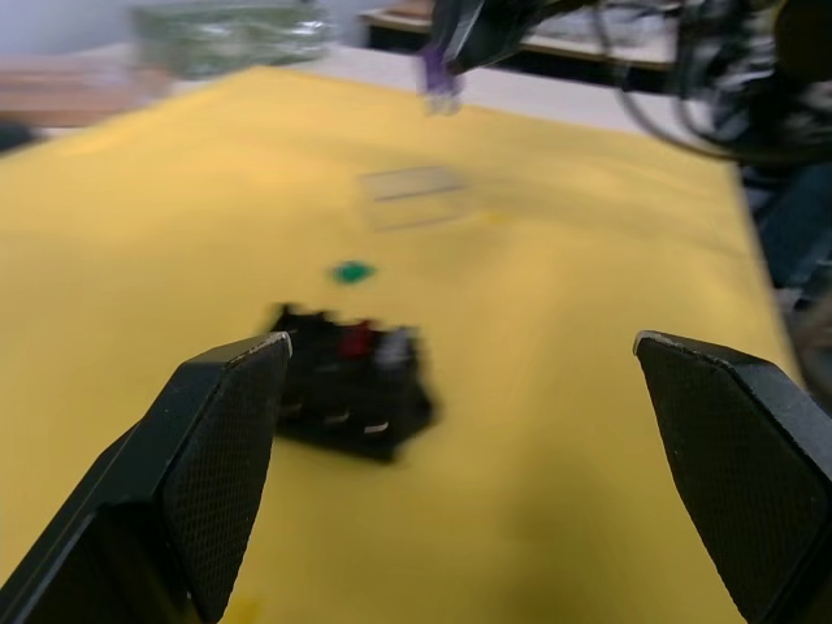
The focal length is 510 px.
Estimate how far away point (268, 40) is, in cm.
71.8
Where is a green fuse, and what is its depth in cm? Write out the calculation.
Position in the image: (351, 272)
Endpoints: (333, 272), (373, 272)
Apparent span = 373 − 333 = 40 px
Physical span ≈ 2.3 cm
Depth = focal length × physical span ÷ apparent span = 510 × 2.3 ÷ 40 = 29.3 cm
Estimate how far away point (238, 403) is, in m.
0.07
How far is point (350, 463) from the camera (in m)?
0.19
